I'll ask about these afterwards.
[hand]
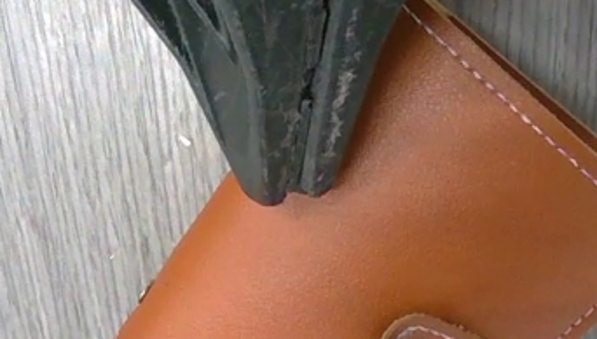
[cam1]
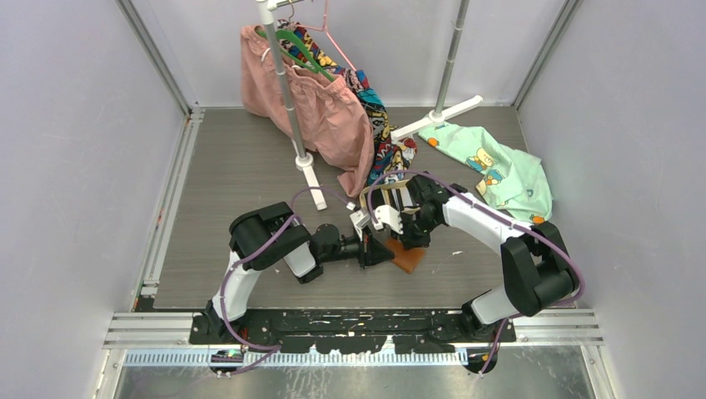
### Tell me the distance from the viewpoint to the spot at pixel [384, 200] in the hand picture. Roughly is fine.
~0.14 metres

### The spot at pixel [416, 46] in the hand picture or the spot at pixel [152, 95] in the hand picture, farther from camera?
the spot at pixel [152, 95] in the hand picture

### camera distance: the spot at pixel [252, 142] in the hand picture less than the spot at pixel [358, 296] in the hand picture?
yep

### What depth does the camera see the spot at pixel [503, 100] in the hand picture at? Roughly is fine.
~0.13 metres

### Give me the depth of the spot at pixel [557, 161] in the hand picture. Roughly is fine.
~0.13 metres

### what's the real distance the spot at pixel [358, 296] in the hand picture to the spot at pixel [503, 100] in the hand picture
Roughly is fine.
~0.05 metres

